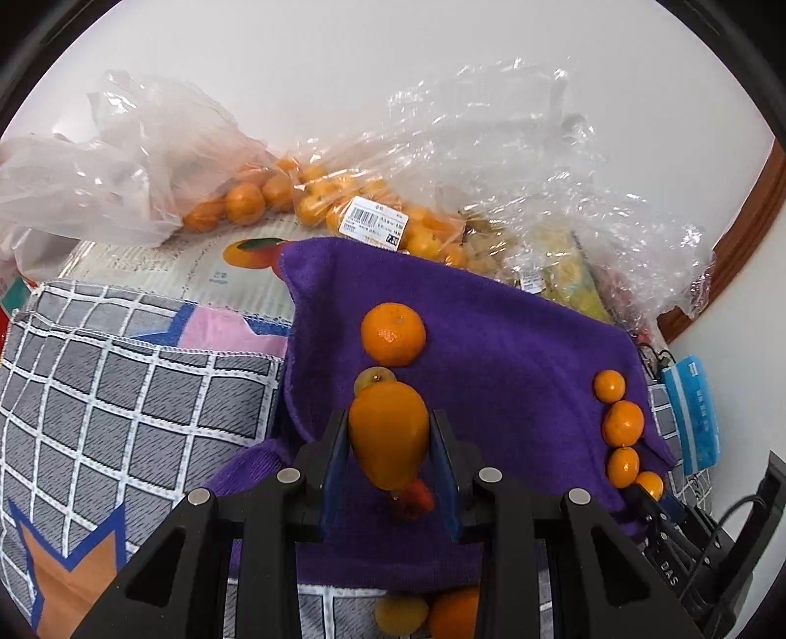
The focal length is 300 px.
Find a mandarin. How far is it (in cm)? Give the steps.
Position in the image: (393, 334)
Endpoints: (391, 302), (396, 367)
Apparent span = √((396 − 391)² + (367 − 302)²) = 65 px
Actual span ≈ 4.0 cm
Distance = focal length × actual span ÷ apparent span = 300 × 4.0 ÷ 65 = 18.5 cm
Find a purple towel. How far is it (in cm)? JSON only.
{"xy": [516, 354], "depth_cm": 23.7}
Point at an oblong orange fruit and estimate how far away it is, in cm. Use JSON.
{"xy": [388, 438], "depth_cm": 10.2}
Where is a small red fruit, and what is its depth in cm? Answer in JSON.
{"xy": [418, 497], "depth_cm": 13.5}
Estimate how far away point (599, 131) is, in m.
0.222
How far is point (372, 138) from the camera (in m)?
0.219
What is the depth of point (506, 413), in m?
0.202
